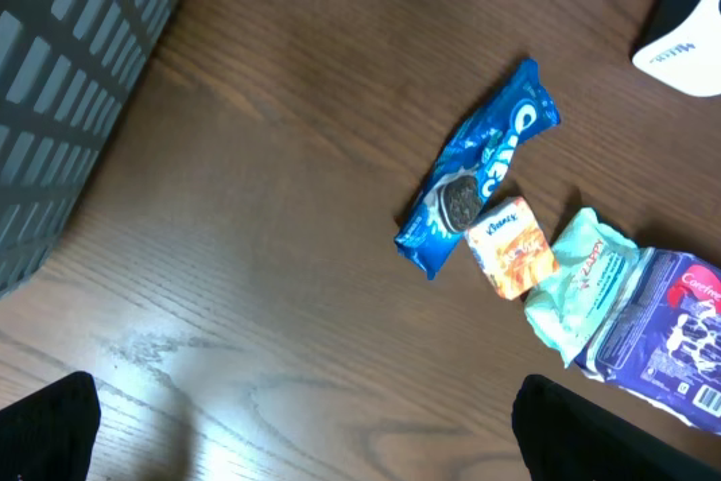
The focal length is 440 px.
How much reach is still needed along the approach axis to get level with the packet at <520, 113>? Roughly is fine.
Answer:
28 cm
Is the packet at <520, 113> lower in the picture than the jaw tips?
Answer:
no
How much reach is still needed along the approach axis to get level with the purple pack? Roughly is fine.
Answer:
21 cm
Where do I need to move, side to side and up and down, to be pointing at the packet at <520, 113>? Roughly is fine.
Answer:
right 17 cm / up 1 cm
